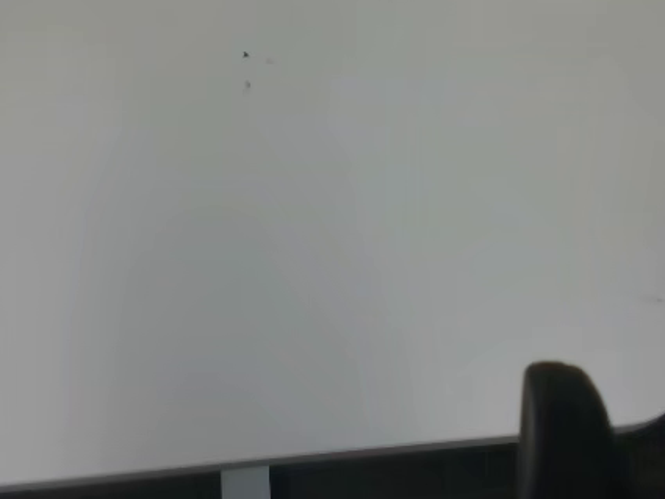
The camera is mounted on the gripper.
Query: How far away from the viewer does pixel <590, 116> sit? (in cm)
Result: I'd estimate 54 centimetres.
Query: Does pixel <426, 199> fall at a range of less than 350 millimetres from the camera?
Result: no
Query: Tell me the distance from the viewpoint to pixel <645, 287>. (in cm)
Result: It's 49 centimetres away.
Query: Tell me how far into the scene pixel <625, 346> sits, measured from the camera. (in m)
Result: 0.48 metres.
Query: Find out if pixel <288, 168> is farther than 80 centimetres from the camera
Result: no
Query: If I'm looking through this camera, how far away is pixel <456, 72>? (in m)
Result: That's 0.55 metres.
